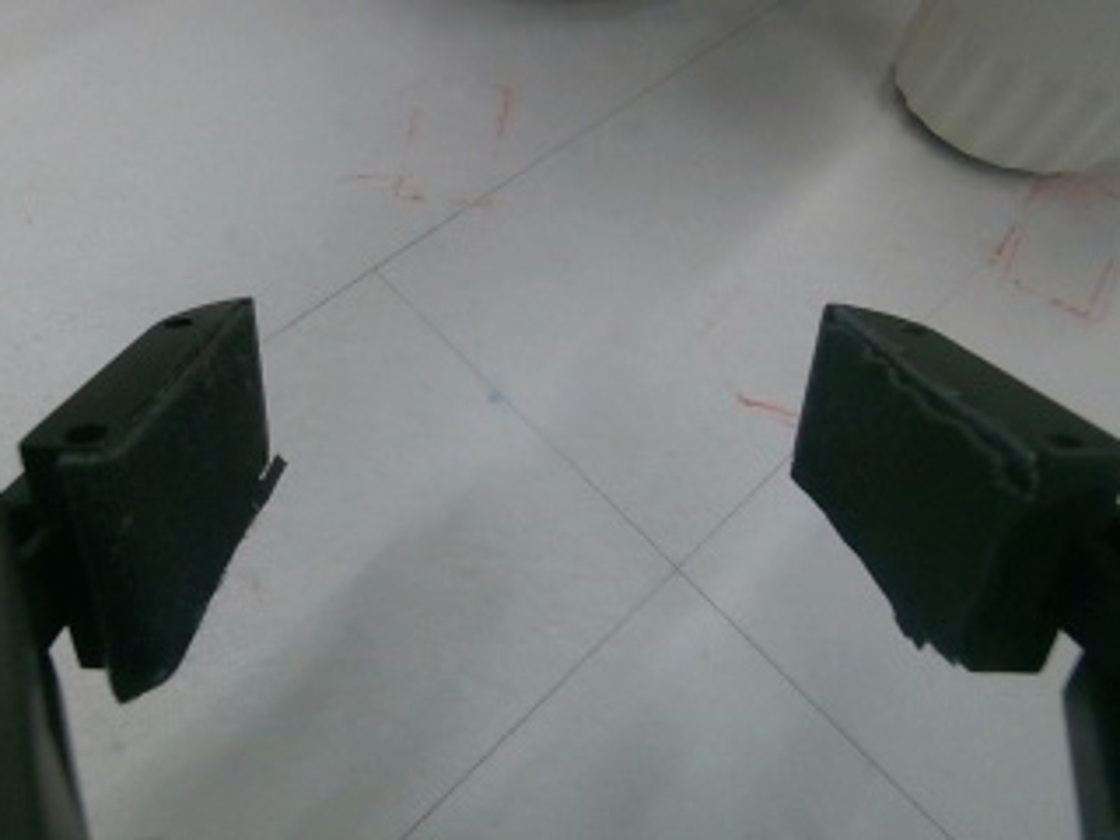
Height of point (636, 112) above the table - 0 centimeters
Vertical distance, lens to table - 14 centimeters
